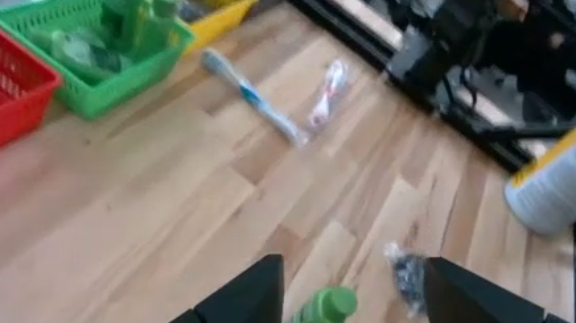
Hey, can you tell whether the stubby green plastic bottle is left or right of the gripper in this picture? left
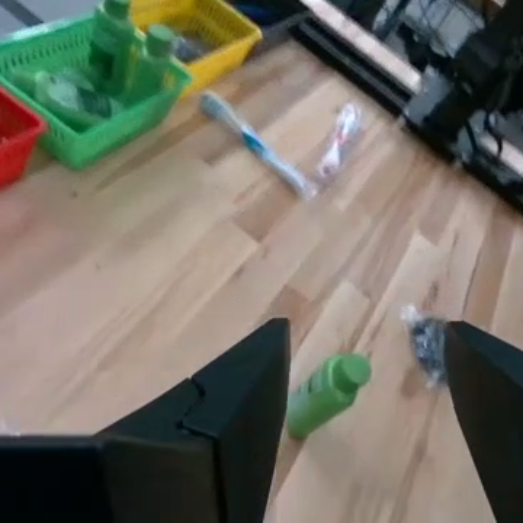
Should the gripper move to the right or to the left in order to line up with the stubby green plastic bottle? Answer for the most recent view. left
